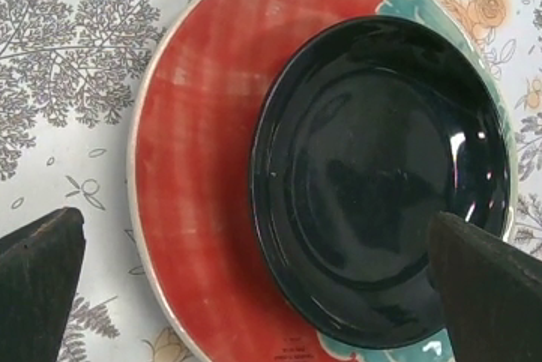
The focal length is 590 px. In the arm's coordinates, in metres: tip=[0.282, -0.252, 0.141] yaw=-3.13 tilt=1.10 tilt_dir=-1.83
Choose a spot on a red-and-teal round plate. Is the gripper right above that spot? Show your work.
Red-and-teal round plate: at (213, 69)
Spot straight below the gripper: (145, 231)
Offset right in the image ≈ 0.031 m
Offset up in the image ≈ 0.072 m
Image right, in the arm's axes = (cos(yaw), sin(yaw)) = (cos(-3.13), sin(-3.13)) = (-1.000, -0.012)
Image up, in the arm's axes = (-sin(yaw), cos(yaw)) = (0.012, -1.000)
Move = offset right · image right + offset up · image up = 0.031 · (-1.000, -0.012) + 0.072 · (0.012, -1.000) = (-0.030, -0.072) m
New position = tip + move = (0.282, -0.252) + (-0.030, -0.072) = (0.252, -0.324) m
Distance to move = √((-0.030)² + (-0.072)²) = 0.078 m
Lined up (within 0.02 m)? 0.078 ≥ 0.02, so no
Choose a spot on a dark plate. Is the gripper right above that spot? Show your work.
Dark plate: at (380, 132)
Spot straight below the gripper: (145, 231)
Offset right in the image ≈ 0.111 m
Offset up in the image ≈ 0.049 m
Image right, in the arm's axes = (cos(yaw), sin(yaw)) = (cos(-3.13), sin(-3.13)) = (-1.000, -0.012)
Image up, in the arm's axes = (-sin(yaw), cos(yaw)) = (0.012, -1.000)
Move = offset right · image right + offset up · image up = 0.111 · (-1.000, -0.012) + 0.049 · (0.012, -1.000) = (-0.110, -0.050) m
New position = tip + move = (0.282, -0.252) + (-0.110, -0.050) = (0.172, -0.302) m
Distance to move = √((-0.110)² + (-0.050)²) = 0.121 m
Lined up (within 0.02 m)? 0.121 ≥ 0.02, so no
